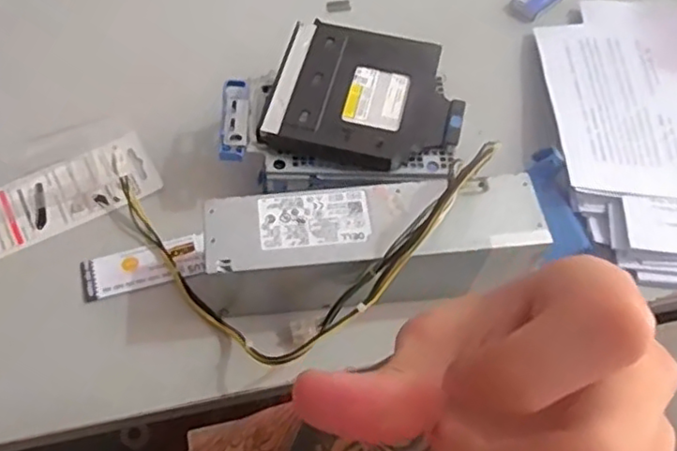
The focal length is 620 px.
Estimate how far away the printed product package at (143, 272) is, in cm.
49.5
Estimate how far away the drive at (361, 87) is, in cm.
51.2
